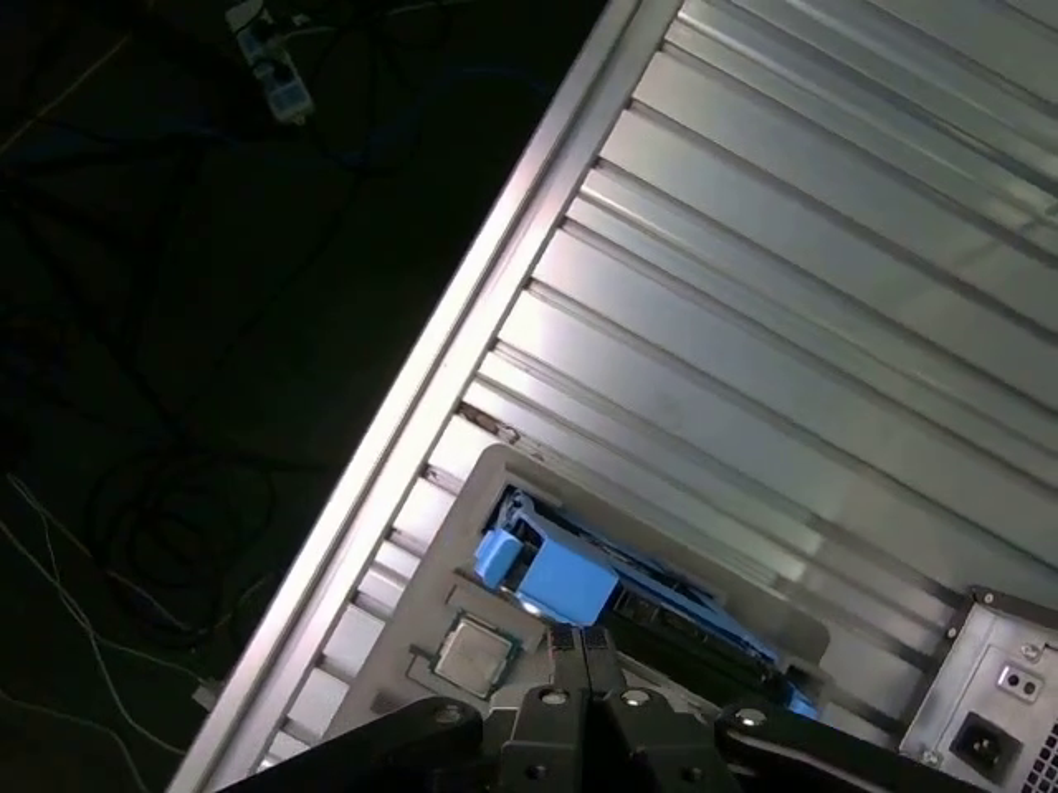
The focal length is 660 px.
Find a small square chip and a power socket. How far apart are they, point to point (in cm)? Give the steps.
Small square chip: pixel (471, 655), depth ~ 34.0 cm
Power socket: pixel (992, 727), depth ~ 32.1 cm
Gap across the image ~ 26.2 cm
Depth gap = 34.0 - 32.1 = 1.9 cm
Straight-line distance = sqrt(gap across the image**2 + depth gap**2) = sqrt(26.2**2 + 1.9**2) = 26.3 cm
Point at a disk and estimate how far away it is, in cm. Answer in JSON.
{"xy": [571, 580], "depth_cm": 20.4}
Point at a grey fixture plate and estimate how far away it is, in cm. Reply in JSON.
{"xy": [480, 496], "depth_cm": 35.4}
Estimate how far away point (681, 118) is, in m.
0.373
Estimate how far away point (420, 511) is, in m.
0.362
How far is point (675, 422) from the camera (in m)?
0.367
